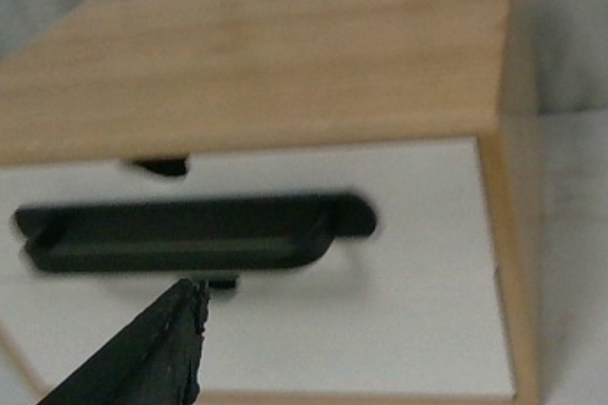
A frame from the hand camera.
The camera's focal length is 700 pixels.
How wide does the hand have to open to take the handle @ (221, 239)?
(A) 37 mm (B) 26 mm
(A)
